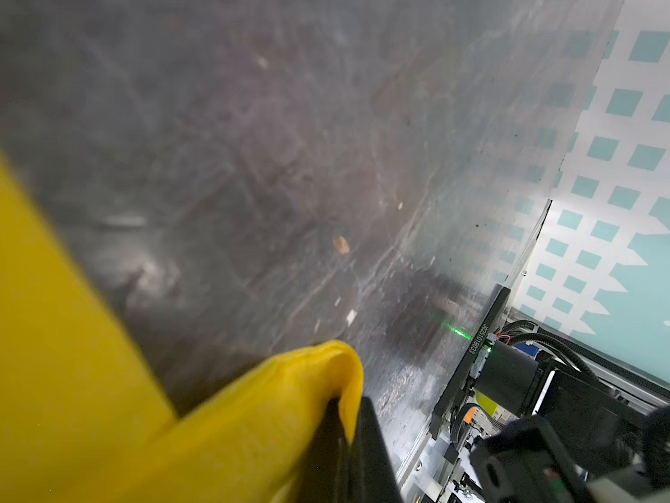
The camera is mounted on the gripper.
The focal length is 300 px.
dist the surface at [626, 220] to the surface at [544, 471]	51.0 cm
dist the surface at [576, 376] to the surface at [361, 456]	31.5 cm
dist the surface at [545, 206] to the surface at [588, 282]	19.7 cm
viewer distance to the surface at [545, 206]	44.6 cm
